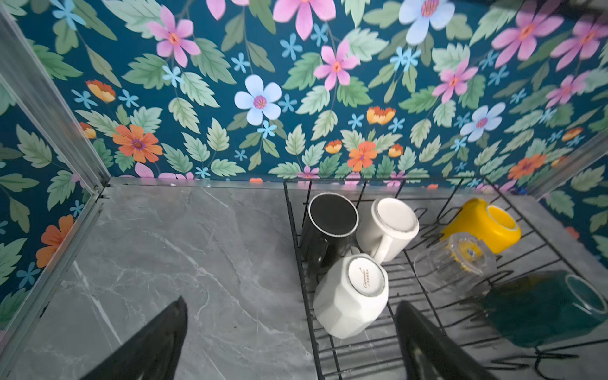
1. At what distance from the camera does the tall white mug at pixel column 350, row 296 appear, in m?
about 0.240 m
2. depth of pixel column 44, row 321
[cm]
about 29.6 cm
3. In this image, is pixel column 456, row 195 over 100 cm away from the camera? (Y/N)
N
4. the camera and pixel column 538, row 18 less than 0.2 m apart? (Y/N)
N
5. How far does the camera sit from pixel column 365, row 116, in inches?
about 17.5 in
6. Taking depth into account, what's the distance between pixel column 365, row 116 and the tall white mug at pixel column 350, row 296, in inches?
about 13.4 in
